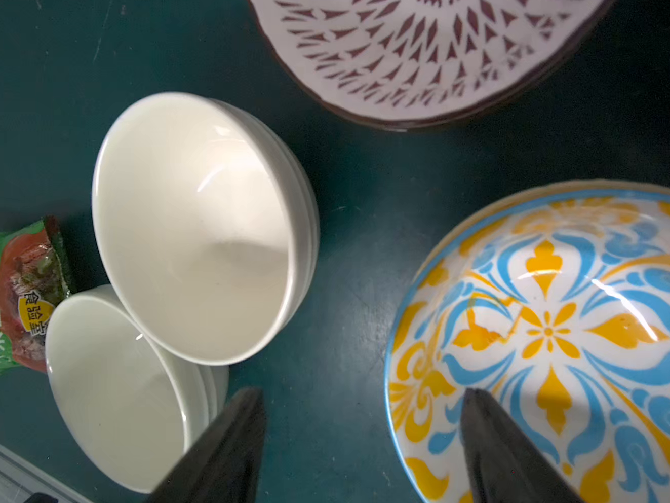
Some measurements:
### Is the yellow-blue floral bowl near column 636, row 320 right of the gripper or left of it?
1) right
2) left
1)

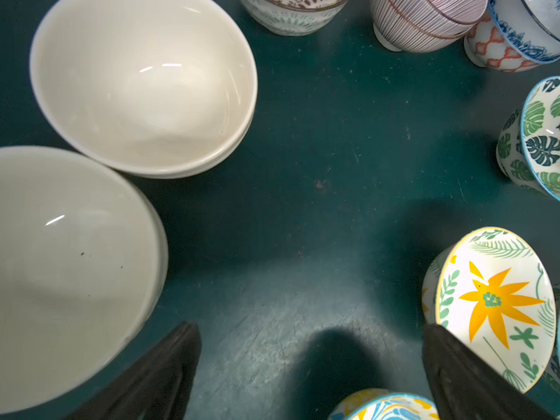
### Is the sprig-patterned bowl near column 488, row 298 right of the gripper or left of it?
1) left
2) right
2)

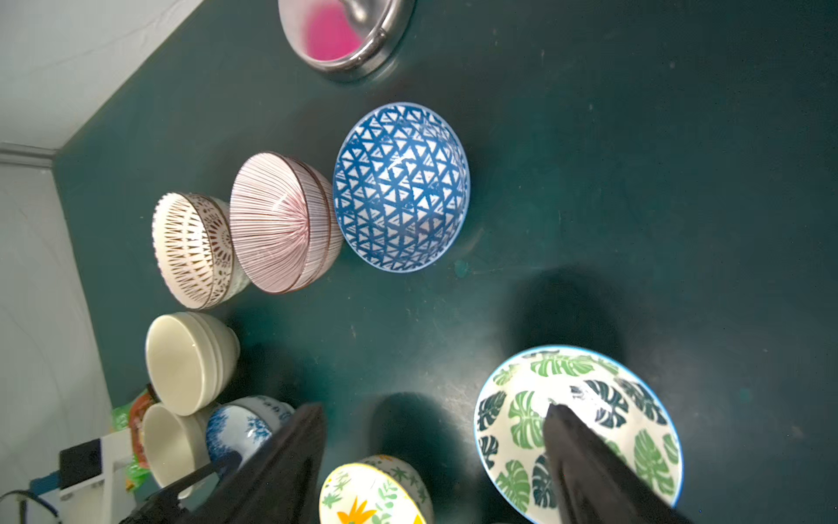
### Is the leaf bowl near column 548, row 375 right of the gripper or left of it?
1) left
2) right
2)

